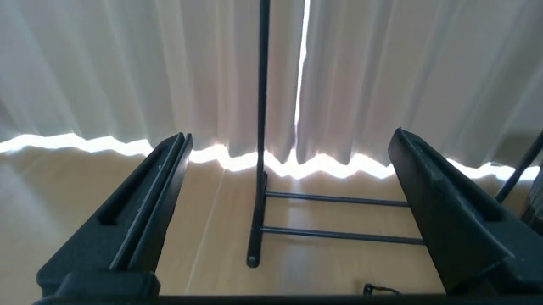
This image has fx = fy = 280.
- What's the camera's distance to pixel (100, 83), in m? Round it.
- Pixel (100, 83) sits about 1.07m away.
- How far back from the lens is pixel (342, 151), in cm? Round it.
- I'd say 113cm.
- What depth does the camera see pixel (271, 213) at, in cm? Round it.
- Roughly 99cm.
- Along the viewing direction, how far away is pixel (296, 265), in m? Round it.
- It's 0.84m away.
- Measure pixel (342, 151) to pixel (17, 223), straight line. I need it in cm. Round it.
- Around 122cm, point to point.
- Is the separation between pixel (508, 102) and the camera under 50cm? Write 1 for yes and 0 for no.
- 0
